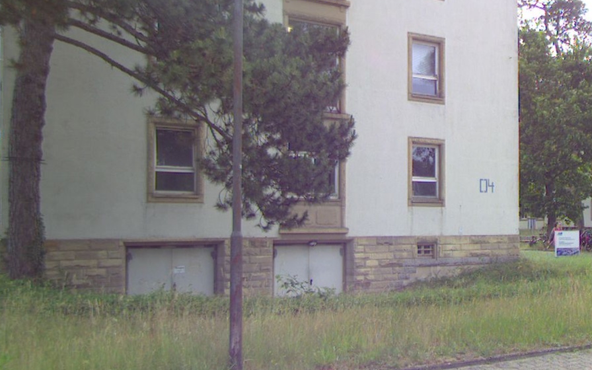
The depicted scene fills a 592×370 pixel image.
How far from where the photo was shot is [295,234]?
20094 millimetres

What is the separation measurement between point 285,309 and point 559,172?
36.0 m

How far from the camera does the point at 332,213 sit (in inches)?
810

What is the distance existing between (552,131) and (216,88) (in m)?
34.1

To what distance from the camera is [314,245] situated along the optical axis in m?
20.8

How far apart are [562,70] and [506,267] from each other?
1893 cm

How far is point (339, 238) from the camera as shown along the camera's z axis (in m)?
21.1

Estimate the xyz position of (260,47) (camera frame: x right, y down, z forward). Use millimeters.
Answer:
(-511, -2053, 10394)

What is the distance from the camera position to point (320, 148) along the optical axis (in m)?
12.4

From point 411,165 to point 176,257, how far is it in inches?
415

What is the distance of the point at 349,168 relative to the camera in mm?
20893

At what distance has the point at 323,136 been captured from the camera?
568 inches

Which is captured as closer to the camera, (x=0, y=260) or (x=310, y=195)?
(x=310, y=195)

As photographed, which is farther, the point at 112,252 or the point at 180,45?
the point at 112,252

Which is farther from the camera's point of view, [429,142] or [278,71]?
[429,142]

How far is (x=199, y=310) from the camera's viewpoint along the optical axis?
9202 mm

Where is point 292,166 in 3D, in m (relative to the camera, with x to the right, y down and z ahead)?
(-0.03, -0.33, 12.00)

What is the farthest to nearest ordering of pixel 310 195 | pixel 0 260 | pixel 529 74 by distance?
pixel 529 74, pixel 0 260, pixel 310 195

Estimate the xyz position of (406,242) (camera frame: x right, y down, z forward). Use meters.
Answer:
(3.76, 1.87, 21.63)

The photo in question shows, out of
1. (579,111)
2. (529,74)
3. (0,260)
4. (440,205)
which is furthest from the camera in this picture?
(529,74)

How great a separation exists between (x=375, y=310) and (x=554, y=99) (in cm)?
2915

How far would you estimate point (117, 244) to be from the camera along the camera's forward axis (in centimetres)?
1814

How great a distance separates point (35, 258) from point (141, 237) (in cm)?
452
